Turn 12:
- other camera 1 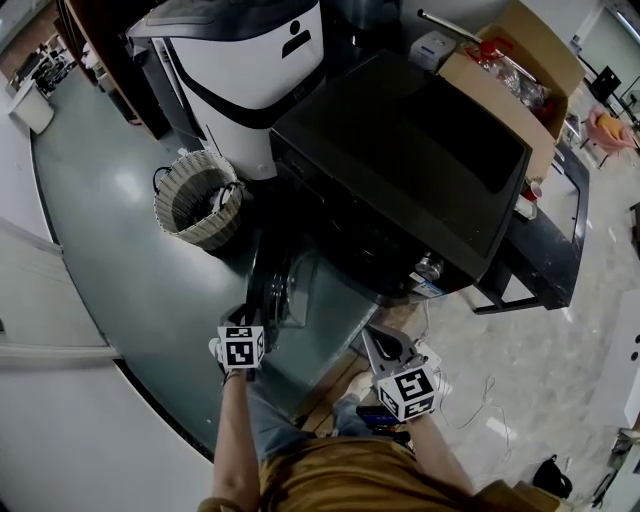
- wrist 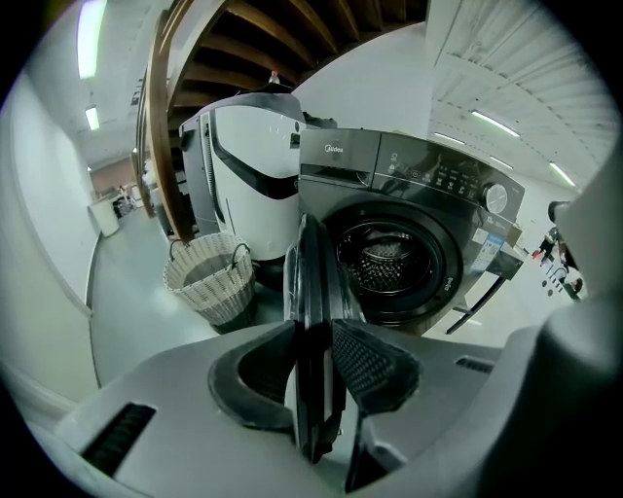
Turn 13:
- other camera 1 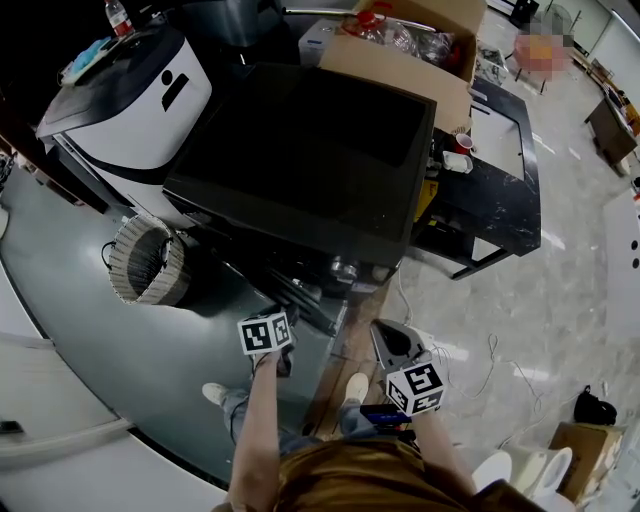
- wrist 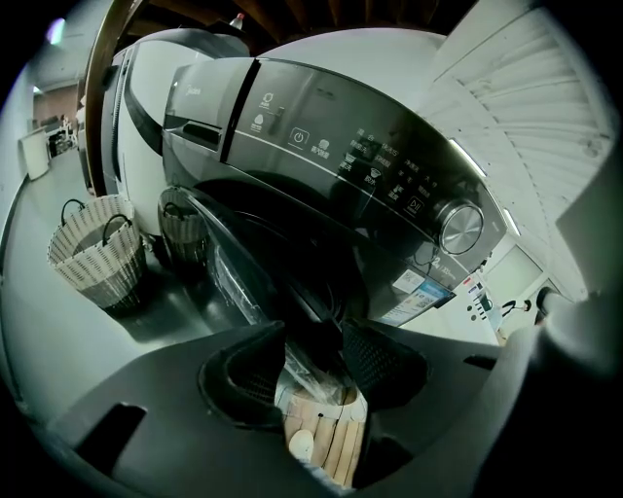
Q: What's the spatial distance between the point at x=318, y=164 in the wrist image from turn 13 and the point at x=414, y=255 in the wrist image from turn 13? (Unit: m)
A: Approx. 0.15m.
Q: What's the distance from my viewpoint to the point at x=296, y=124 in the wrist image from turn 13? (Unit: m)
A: Approx. 0.12m.
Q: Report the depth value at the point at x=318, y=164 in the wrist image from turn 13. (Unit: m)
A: Approx. 0.14m.
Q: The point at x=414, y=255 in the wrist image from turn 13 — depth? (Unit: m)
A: Approx. 0.16m.
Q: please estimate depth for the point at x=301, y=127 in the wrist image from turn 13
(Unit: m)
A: Approx. 0.12m.
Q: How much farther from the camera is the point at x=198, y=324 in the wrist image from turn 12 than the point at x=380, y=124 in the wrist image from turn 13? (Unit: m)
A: 0.59m.
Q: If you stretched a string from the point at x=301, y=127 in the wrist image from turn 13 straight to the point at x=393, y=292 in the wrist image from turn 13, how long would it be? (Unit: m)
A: Approx. 0.24m.
